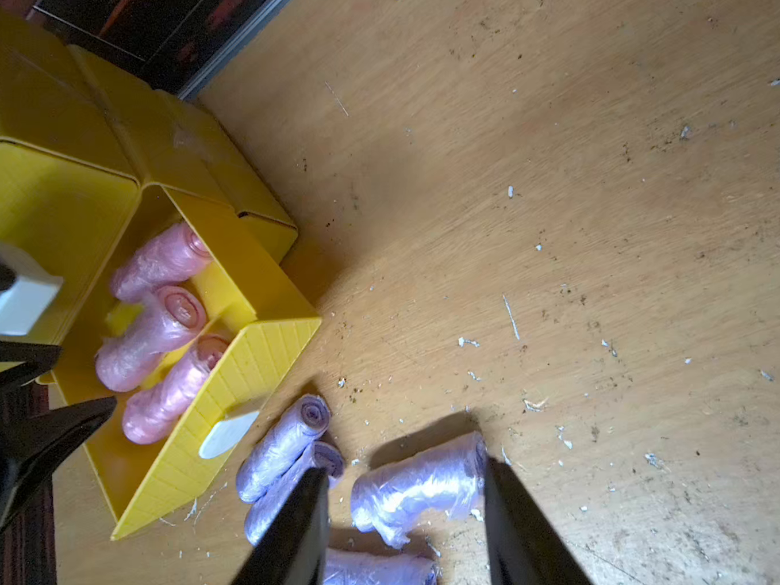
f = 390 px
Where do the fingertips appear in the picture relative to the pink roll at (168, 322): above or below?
In the picture, the fingertips are below the pink roll at (168, 322).
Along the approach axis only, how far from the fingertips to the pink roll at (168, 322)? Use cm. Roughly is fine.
Roughly 17 centimetres.
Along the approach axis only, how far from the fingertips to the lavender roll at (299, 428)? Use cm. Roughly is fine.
Roughly 17 centimetres.
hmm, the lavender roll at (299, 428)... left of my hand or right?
For the lavender roll at (299, 428), it's left.
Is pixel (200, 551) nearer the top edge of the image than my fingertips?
No.
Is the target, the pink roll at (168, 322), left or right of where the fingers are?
Going by the photo, left.
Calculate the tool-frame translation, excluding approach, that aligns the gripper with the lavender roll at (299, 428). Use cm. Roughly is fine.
It's 8 centimetres left and 17 centimetres down.
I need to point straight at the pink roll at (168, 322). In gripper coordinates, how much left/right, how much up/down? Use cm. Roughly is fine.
It's 17 centimetres left and 7 centimetres down in the gripper's frame.
